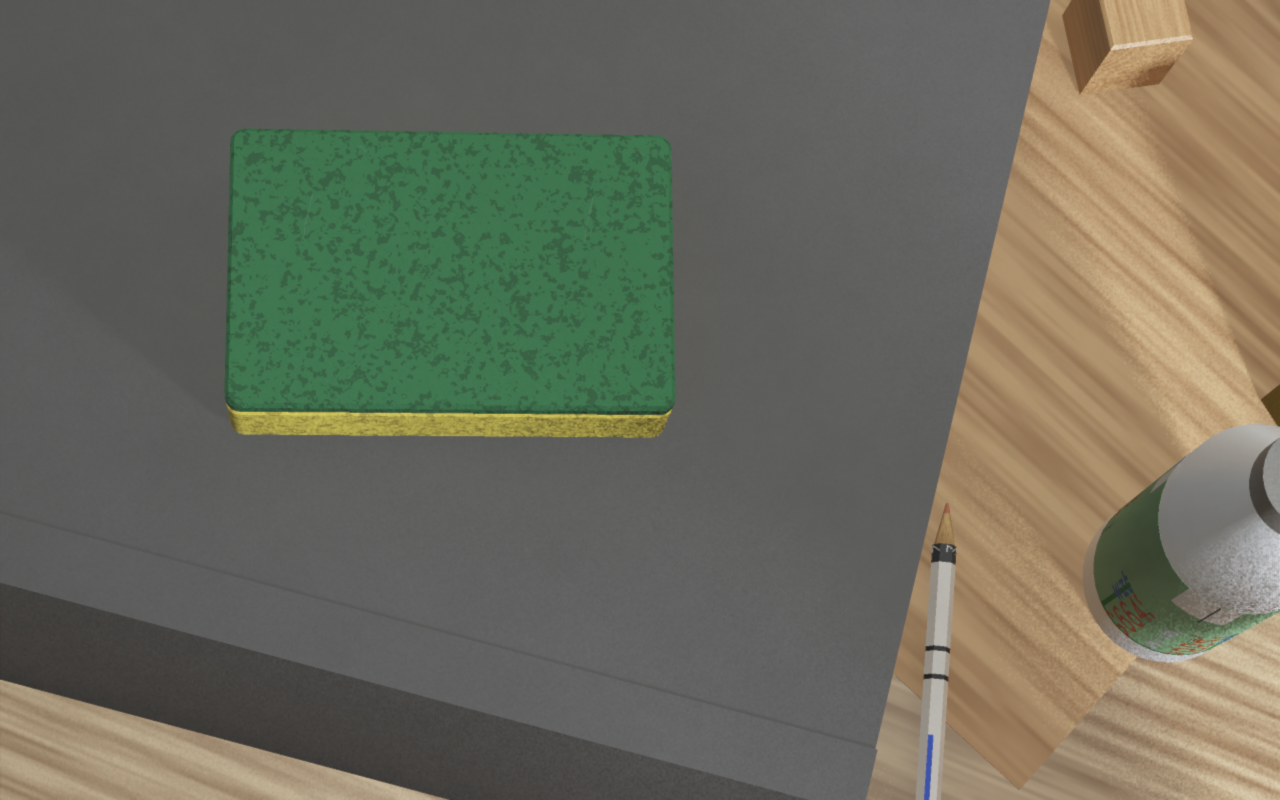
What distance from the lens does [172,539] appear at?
68.0cm

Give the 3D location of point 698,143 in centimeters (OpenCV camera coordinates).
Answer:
(1.5, -6.6, 71.7)

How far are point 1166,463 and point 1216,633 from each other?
0.291ft

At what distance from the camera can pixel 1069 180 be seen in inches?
37.46

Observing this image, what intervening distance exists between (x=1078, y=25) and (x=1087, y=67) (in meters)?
0.015

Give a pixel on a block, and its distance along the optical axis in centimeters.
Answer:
(1125, 41), 91.7 centimeters

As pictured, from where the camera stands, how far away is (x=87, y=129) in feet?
2.309

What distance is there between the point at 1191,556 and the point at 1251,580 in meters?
0.019

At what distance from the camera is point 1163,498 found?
2.711 feet

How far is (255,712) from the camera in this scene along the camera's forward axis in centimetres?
79.2

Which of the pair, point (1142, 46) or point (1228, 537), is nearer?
point (1228, 537)

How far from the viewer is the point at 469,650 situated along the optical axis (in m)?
0.680

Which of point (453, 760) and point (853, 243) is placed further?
point (453, 760)

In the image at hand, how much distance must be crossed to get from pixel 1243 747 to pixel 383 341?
376 mm

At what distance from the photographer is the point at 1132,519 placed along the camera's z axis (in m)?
0.861

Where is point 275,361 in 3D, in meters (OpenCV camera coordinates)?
(-0.086, -0.009, 0.662)

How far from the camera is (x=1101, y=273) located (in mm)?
944

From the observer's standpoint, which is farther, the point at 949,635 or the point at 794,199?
the point at 949,635
